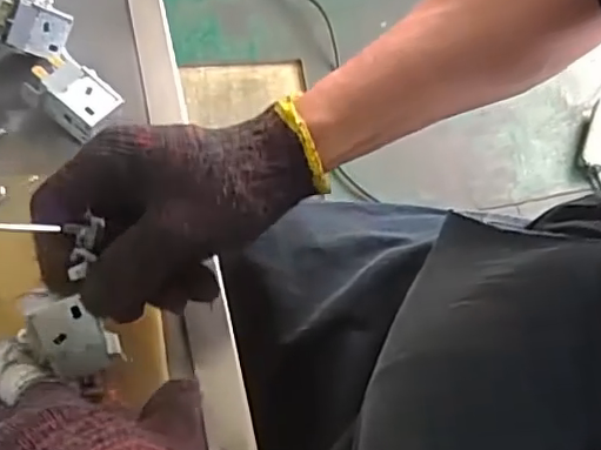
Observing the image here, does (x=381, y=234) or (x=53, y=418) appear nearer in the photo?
(x=53, y=418)

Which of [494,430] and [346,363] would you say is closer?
[494,430]

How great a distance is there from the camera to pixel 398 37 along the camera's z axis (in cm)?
34.3

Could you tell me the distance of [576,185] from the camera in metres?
1.431

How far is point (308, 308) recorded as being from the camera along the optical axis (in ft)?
1.554

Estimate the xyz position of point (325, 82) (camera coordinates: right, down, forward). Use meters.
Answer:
(0.012, -0.072, 0.341)

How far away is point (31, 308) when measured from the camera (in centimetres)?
30.7

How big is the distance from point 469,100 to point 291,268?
7.08 inches

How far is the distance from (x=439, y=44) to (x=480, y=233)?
0.111 metres

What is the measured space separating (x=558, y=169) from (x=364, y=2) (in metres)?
0.583

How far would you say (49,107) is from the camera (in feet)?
1.350

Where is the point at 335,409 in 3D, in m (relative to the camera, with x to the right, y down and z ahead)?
(0.023, 0.123, 0.455)

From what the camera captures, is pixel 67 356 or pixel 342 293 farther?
pixel 342 293

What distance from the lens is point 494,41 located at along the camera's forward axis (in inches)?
13.69

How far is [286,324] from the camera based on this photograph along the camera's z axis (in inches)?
18.36

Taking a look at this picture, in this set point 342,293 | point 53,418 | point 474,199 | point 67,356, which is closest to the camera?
point 53,418

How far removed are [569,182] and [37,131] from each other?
1229mm

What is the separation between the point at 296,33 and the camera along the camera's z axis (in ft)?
4.990

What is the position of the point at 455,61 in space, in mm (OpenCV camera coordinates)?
(79, -84, 349)

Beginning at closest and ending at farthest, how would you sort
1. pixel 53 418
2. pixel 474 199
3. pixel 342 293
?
pixel 53 418
pixel 342 293
pixel 474 199

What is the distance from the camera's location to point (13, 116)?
0.448 m

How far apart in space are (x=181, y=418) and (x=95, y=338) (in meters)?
0.056

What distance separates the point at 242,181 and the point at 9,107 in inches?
8.73
